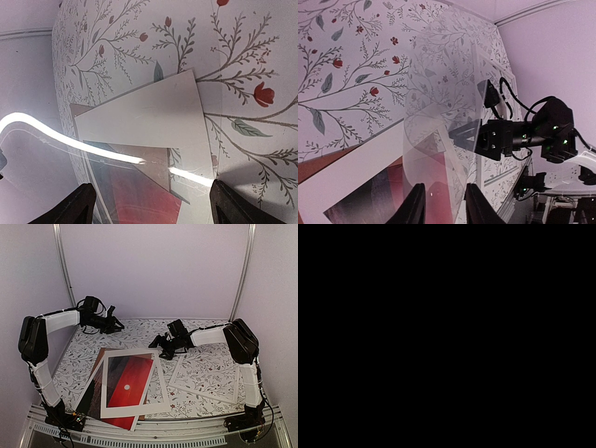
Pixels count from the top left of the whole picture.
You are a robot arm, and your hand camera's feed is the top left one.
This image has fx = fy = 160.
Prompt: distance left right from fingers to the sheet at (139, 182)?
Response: Left 12 millimeters

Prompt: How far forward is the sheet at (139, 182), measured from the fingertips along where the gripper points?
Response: 56 millimeters

